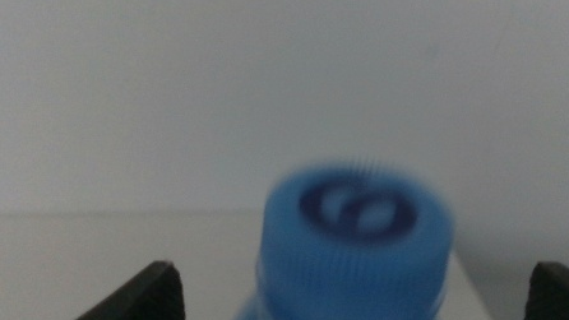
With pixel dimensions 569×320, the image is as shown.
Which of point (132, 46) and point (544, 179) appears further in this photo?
point (544, 179)

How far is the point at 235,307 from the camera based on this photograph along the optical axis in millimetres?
294

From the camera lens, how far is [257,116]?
33.7cm

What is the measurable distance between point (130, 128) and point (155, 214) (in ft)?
0.198

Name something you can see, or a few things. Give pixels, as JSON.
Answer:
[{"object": "water bottle", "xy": [355, 288]}]

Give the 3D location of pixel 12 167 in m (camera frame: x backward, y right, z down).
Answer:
(-0.338, -0.154, 0.004)

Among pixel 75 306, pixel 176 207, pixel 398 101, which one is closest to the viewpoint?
pixel 75 306

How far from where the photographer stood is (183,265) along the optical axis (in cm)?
32.0

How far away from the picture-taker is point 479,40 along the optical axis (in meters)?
0.327

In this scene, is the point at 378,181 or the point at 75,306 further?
the point at 378,181

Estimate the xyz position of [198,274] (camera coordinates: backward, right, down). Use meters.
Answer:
(-0.315, -0.046, 0.062)

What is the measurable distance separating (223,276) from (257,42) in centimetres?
12.7

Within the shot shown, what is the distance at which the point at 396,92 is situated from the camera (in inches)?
13.34

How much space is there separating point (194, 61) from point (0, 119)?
109 mm

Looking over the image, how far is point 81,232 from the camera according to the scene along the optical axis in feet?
1.120

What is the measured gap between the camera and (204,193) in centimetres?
36.4

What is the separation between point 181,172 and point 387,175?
0.425 ft

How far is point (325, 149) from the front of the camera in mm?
355
